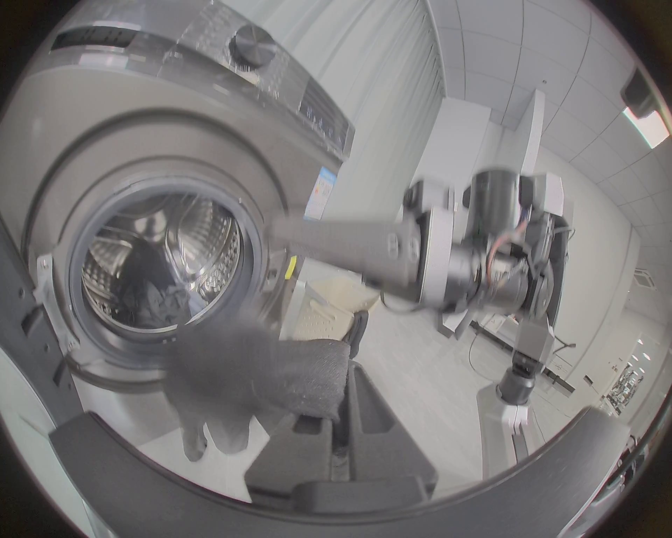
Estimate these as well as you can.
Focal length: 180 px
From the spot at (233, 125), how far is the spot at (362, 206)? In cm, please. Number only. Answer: 147.9
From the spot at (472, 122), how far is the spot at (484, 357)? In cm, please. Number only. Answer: 295.9
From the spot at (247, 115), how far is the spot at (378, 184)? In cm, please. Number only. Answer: 161.0
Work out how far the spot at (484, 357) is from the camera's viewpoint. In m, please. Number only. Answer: 1.469
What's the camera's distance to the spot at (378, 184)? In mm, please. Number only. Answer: 1585
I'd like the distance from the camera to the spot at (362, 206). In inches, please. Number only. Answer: 61.3
